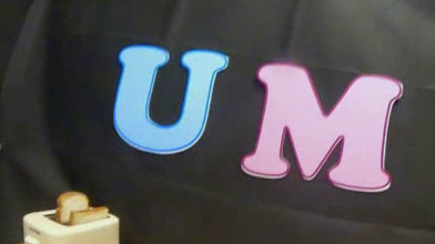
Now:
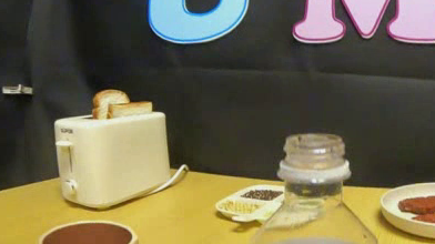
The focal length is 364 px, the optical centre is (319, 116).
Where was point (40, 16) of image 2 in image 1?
[17, 75]
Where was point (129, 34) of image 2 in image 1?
[95, 120]
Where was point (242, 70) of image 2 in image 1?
[193, 185]
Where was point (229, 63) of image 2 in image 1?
[182, 176]
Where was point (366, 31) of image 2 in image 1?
[308, 173]
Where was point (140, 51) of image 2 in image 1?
[104, 138]
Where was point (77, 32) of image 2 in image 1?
[48, 104]
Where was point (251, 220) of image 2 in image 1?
out of view
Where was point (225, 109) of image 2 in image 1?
[172, 217]
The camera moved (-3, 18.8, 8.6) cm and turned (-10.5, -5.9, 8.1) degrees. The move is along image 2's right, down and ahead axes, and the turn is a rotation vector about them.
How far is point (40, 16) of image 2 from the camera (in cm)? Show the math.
In image 1: (17, 75)
Lens distortion: too large to triangulate
Depth ≈ 90.6 cm
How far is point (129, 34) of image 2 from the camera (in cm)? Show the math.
In image 1: (95, 120)
Lens distortion: too large to triangulate
Depth ≈ 85.2 cm
